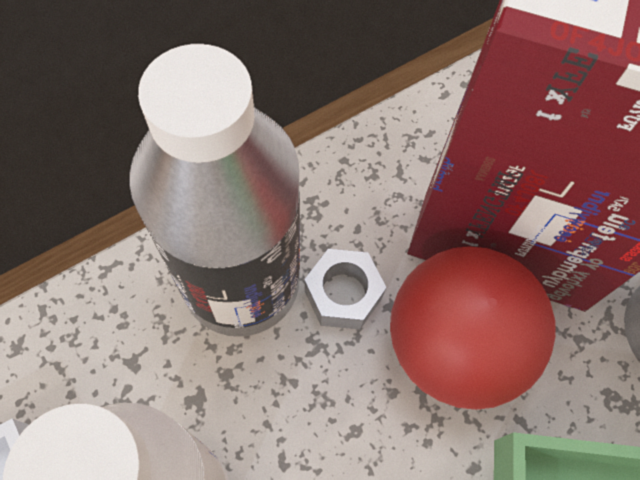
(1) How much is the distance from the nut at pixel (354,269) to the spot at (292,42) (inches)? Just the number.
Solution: 25.2
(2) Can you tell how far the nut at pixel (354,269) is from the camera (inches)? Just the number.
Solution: 12.1
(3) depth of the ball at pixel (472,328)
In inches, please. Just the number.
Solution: 9.6
